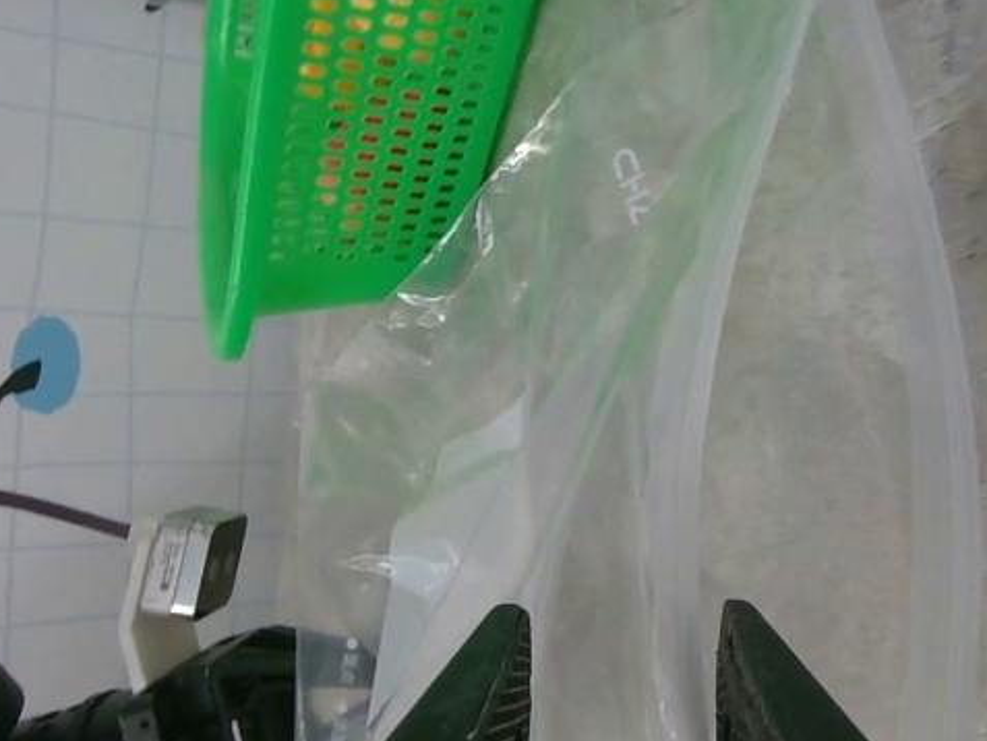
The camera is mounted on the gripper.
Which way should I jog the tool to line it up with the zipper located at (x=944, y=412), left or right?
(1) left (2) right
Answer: (2) right
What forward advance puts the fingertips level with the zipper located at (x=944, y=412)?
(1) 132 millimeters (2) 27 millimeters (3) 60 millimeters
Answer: (3) 60 millimeters
